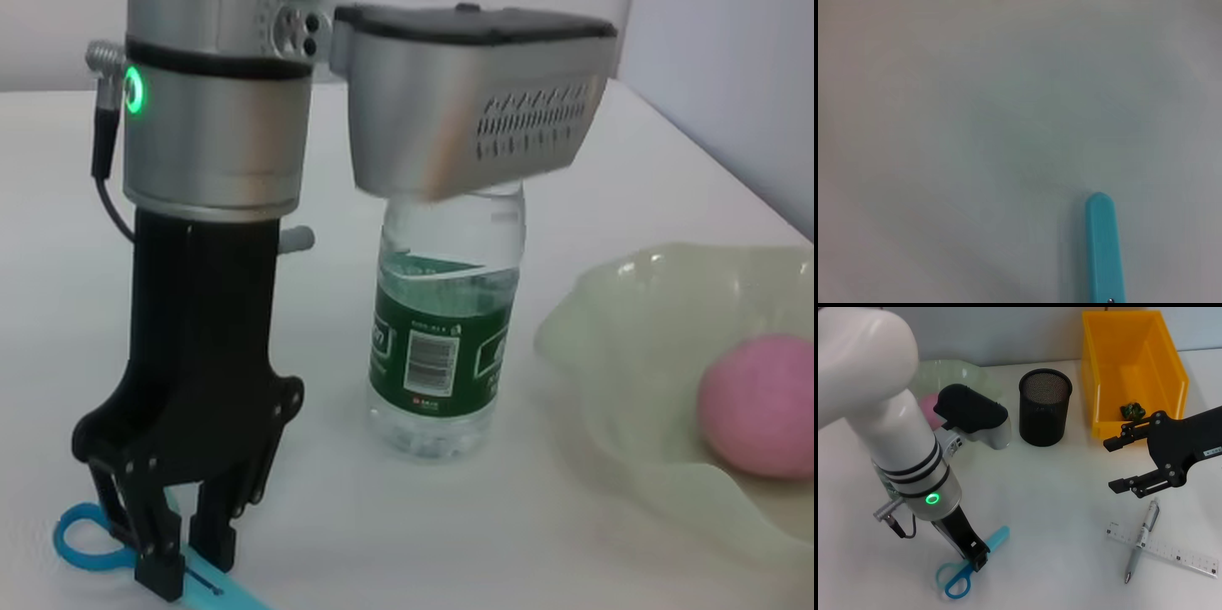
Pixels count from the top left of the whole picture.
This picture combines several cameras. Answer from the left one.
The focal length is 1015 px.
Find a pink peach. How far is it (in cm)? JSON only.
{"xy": [759, 407], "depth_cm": 43.3}
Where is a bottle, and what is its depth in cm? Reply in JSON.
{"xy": [446, 343], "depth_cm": 42.5}
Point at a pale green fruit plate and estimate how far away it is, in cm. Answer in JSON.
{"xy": [644, 382], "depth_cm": 49.9}
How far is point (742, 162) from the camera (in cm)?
72.9
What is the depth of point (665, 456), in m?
0.466
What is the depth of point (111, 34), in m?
0.832
